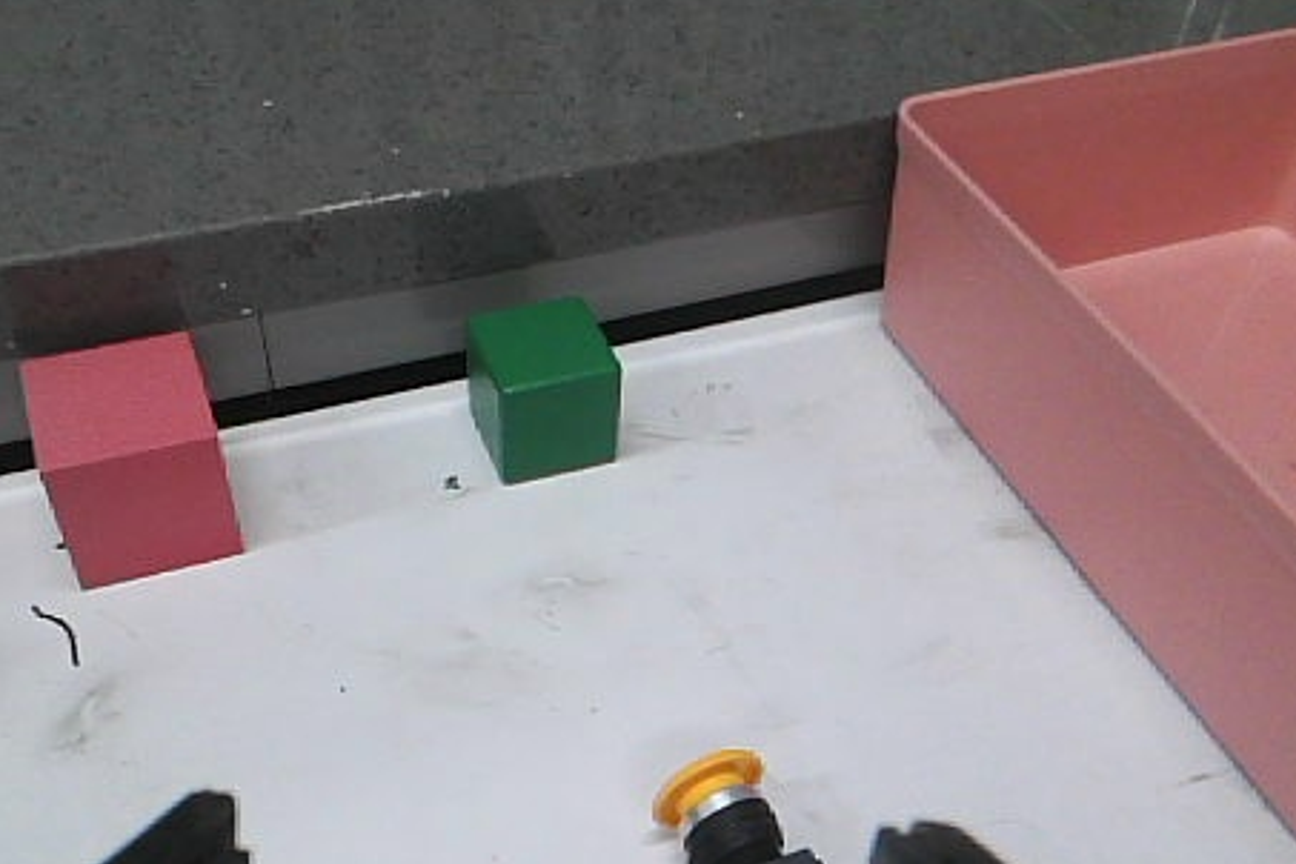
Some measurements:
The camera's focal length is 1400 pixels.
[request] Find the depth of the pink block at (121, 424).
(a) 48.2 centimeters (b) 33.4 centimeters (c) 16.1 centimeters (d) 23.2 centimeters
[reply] a
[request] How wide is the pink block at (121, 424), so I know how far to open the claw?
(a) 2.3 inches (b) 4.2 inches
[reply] a
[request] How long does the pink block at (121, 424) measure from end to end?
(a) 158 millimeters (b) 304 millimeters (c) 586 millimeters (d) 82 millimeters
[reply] d
